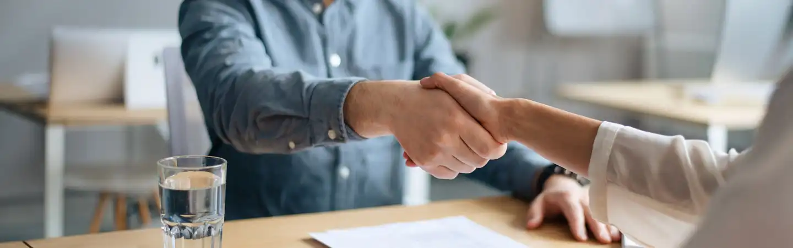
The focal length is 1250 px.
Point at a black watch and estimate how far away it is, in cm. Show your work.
Pixel: (558, 172)
Endpoints: (539, 176), (588, 179)
Size in pixels = sqrt((588 - 539)^2 + (179 - 176)^2) = 49 px
True size ≈ 6.0 cm
Depth = focal length * true size / size in pixels = 1250 * 6.0 / 49 = 153.1 cm
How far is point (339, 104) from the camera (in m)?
1.397
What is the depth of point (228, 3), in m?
1.627
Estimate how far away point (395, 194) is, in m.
1.756
